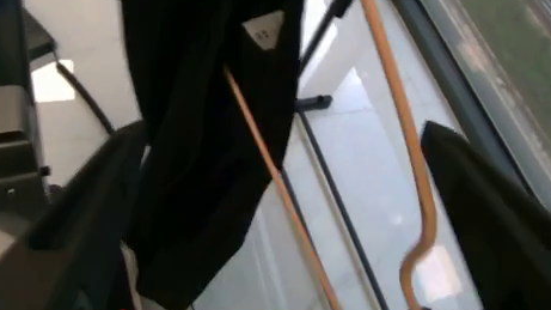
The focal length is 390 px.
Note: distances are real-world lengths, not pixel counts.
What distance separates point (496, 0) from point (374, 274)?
1.044m

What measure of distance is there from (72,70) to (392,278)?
1110mm

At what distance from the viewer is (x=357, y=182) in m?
1.286

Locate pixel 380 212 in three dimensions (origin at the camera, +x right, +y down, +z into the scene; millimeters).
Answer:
(333, 182, 1258)

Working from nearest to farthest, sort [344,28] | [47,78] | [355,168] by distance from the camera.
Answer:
[47,78] < [355,168] < [344,28]

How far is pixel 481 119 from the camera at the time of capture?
1.483 m

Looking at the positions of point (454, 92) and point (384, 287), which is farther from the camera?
point (454, 92)

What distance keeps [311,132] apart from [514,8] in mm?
804

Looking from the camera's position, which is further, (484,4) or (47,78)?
(484,4)

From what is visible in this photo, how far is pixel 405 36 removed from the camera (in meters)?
1.682

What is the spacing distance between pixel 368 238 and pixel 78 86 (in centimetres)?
96.4

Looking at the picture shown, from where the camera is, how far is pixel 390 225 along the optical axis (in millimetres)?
1243

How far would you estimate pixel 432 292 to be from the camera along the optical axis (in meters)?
1.177

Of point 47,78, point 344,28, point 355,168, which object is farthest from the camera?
point 344,28

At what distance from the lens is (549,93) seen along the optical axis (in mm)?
1268

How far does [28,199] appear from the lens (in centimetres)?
31.4

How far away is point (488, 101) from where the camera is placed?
4.812 ft

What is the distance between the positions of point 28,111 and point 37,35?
0.916m

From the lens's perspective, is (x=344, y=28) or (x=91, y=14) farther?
(x=344, y=28)

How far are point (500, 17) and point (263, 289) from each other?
122.4cm

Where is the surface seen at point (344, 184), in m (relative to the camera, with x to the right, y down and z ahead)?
(0.223, 0.096, 1.271)

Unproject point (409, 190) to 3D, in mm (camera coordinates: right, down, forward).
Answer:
(444, 119, 1318)

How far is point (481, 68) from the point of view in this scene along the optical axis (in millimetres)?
1475
